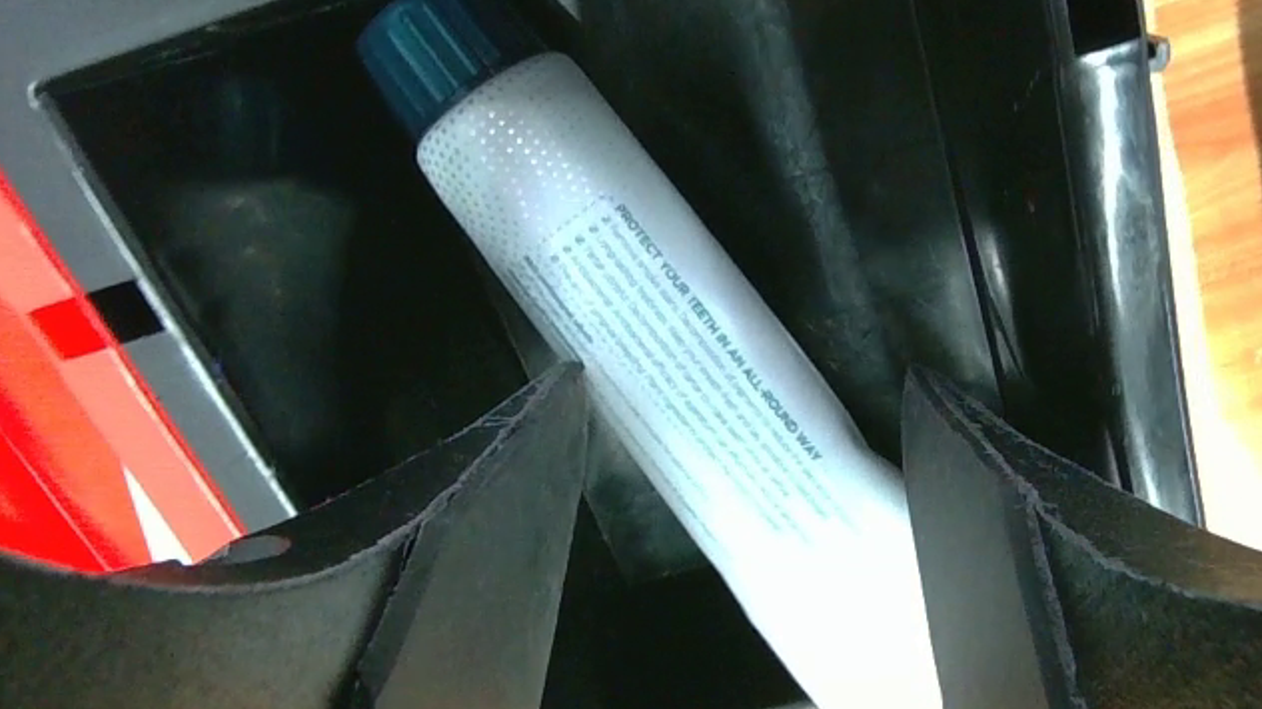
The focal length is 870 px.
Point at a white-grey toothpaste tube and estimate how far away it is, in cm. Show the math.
Location: (657, 338)
Opposite edges: (602, 417), (761, 300)
Span in the image = √((761 − 602)² + (417 − 300)²) = 197 px
Real span ≈ 3.4 cm
Distance from the camera = focal length × real span ÷ span in the image = 870 × 3.4 ÷ 197 = 15.0 cm
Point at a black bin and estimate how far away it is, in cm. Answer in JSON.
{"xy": [1087, 208], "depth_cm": 9.7}
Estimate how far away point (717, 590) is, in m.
0.195
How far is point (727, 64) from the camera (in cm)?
16.3
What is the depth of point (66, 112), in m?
0.090
